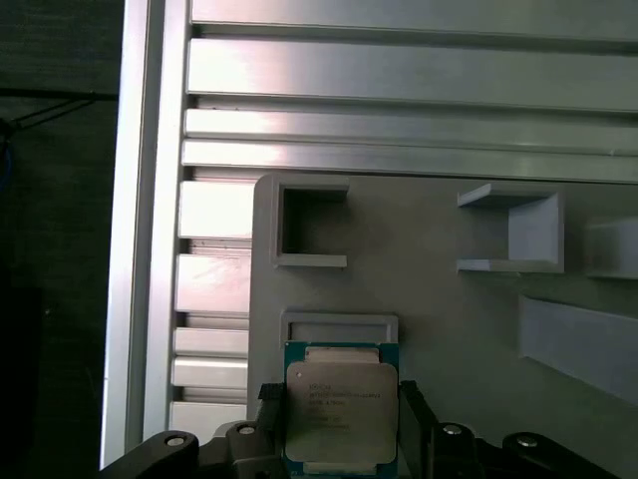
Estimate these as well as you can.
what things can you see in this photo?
there's a cpu between black gripper fingers, a grey fixture plate with raised holders, a slotted metal table and a dark floor.
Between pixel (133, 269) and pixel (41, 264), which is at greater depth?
pixel (41, 264)
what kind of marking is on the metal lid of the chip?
it has a few lines of small printed or etched text near the top.
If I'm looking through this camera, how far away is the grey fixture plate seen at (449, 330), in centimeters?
20.6
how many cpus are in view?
there is one cpu in view.
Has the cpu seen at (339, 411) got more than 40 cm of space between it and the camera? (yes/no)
No.
